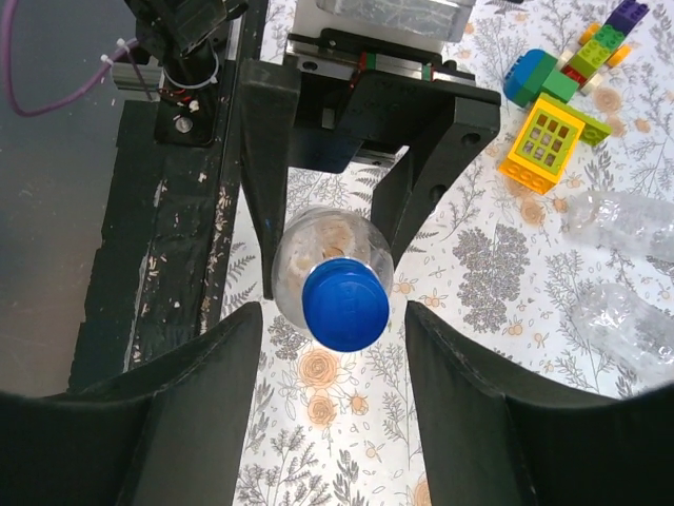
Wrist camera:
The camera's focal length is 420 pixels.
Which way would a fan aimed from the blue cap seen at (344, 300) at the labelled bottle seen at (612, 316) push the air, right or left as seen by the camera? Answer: Right
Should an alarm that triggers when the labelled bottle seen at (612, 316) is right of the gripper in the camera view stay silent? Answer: No
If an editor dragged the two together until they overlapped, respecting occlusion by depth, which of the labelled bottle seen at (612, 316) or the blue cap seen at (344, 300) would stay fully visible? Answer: The blue cap
